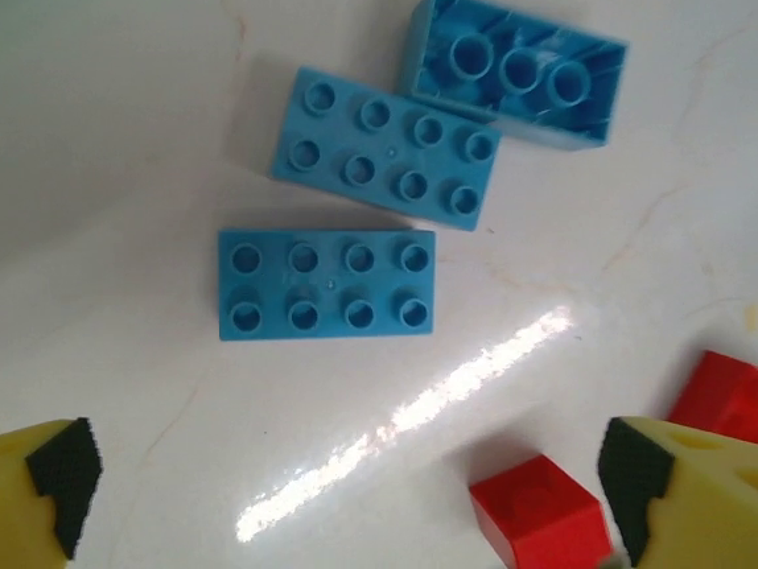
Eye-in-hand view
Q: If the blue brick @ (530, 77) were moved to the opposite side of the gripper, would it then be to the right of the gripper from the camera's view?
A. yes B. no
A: B
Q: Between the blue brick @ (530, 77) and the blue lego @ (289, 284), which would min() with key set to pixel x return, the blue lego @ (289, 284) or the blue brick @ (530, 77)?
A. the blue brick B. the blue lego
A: B
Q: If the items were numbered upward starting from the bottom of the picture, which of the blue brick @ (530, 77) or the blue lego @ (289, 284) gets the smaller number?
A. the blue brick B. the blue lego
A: B
